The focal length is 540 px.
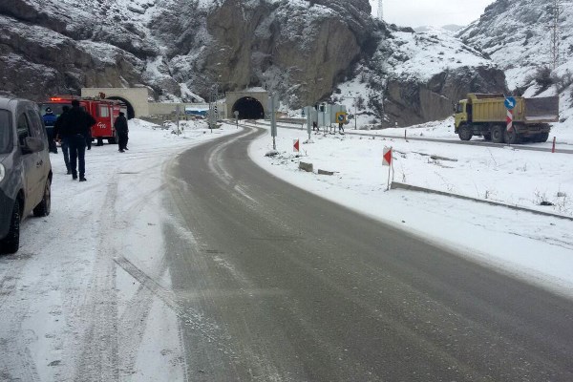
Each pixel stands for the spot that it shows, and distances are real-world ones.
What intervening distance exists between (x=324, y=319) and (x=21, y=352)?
243 centimetres

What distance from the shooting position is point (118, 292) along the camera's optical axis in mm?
5289

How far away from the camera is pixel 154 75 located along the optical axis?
7994 centimetres

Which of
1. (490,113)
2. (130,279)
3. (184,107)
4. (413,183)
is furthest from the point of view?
(184,107)

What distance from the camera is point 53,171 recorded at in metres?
15.4

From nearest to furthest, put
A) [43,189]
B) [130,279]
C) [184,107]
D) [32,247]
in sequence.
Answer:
[130,279], [32,247], [43,189], [184,107]

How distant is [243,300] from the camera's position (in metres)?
5.24

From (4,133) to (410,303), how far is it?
5.46 m

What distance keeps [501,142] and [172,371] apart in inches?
1168

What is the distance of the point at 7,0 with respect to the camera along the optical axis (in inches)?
2601

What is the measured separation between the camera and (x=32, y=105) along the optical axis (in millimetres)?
8906

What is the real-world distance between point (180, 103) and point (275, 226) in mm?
71171

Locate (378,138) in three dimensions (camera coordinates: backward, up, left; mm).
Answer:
(-34000, 3283, -5813)

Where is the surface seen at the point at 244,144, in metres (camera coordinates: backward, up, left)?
(-30.72, 2.64, 2.37)

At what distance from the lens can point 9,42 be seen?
63.2 metres

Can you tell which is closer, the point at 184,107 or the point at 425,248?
the point at 425,248

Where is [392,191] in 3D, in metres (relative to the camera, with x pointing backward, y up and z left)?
(-12.23, -0.01, -2.40)

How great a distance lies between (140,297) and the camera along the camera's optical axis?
17.0 feet

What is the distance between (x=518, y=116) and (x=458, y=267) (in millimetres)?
25022

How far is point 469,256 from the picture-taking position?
23.4 ft

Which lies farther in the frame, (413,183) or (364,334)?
(413,183)

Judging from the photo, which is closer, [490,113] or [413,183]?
[413,183]

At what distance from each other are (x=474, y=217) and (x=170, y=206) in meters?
5.53
